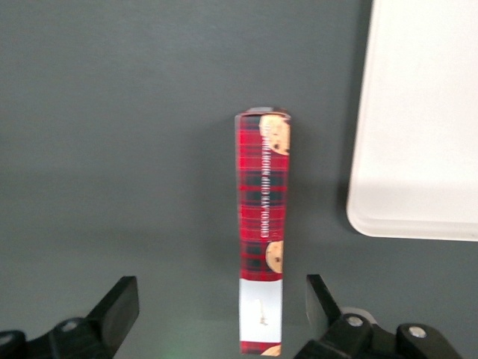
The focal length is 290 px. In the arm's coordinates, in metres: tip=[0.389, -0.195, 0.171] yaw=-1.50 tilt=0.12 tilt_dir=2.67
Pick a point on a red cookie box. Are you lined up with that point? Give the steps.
Red cookie box: pixel (264, 224)
Where the gripper would land: (238, 190)
Gap right in the image ≈ 0.026 m
Gap up in the image ≈ -0.003 m
Image right, in the arm's axes = (cos(yaw), sin(yaw)) = (cos(-1.50), sin(-1.50)) = (0.071, -0.997)
Image up, in the arm's axes = (-sin(yaw), cos(yaw)) = (0.997, 0.071)
Move = gap right × image right + gap up × image up = 0.026 × (0.071, -0.997) + (-0.003) × (0.997, 0.071) = (-0.001, -0.026) m
New position = tip + move = (0.389, -0.195) + (-0.001, -0.026) = (0.388, -0.221) m
Length of the move = √((-0.001)² + (-0.026)²) = 0.026 m
Lined up (within 0.02 m)? 0.026 ≥ 0.02, so no
